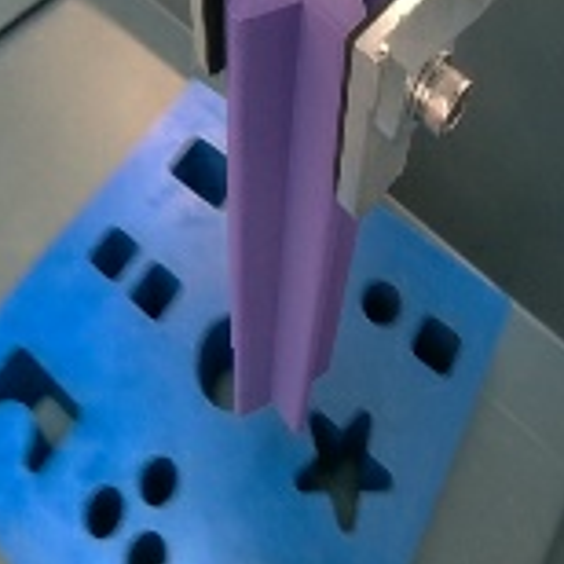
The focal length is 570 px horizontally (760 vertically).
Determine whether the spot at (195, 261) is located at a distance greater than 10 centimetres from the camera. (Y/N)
Y
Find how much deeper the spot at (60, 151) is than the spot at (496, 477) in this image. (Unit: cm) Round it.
By about 9 centimetres.
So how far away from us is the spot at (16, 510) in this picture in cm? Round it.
Approximately 27 centimetres.
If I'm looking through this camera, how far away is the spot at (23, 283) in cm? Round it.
Around 32 centimetres.
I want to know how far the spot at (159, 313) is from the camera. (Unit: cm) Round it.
Its depth is about 35 centimetres.
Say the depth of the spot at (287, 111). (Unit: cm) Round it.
I'd estimate 14 centimetres.
